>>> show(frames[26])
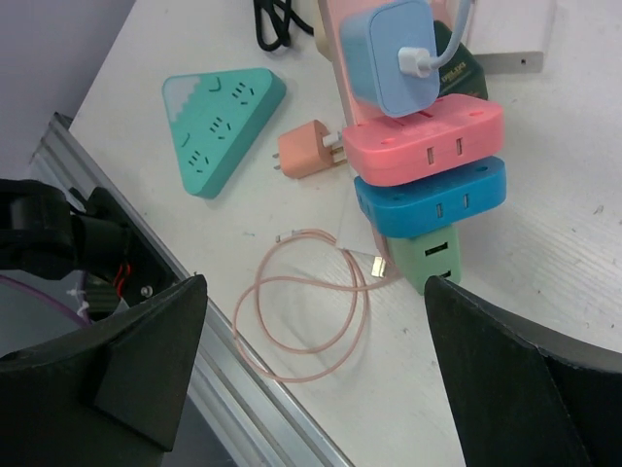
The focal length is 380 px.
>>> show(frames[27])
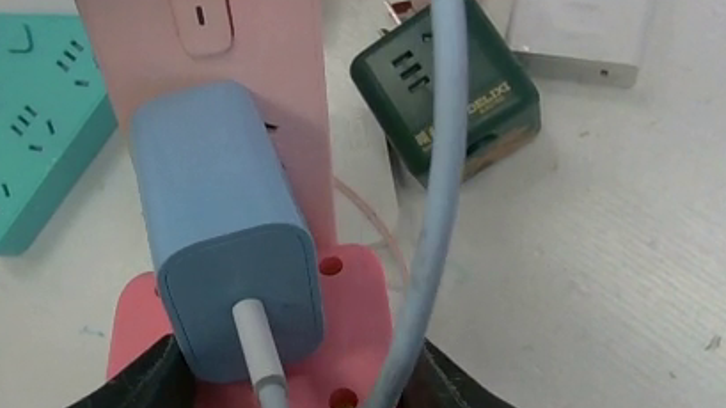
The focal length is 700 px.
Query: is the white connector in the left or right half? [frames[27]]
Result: right
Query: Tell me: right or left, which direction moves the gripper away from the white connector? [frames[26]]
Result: left
